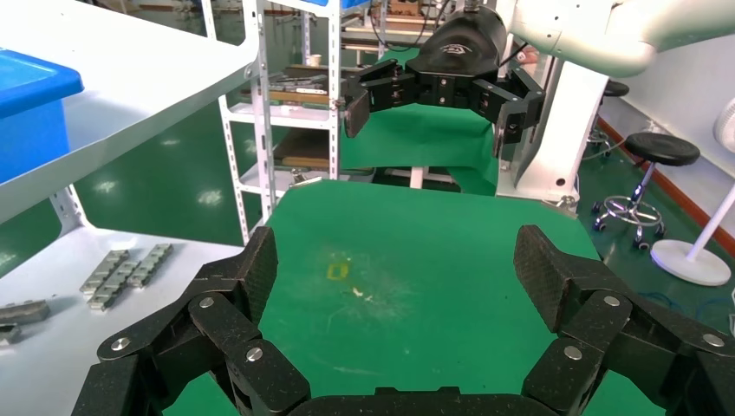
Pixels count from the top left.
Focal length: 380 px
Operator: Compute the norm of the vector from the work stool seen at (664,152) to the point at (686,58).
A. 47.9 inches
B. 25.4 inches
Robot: A.
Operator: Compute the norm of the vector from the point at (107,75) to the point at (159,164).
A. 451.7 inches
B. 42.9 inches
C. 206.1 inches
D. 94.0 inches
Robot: D.
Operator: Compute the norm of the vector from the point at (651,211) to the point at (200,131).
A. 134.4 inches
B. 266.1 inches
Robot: A.
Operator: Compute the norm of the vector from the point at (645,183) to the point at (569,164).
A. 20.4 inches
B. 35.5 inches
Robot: B.
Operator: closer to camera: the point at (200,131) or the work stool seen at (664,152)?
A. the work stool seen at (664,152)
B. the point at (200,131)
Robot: A.
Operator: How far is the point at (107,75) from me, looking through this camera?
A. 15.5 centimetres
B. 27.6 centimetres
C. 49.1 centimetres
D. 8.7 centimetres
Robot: C.
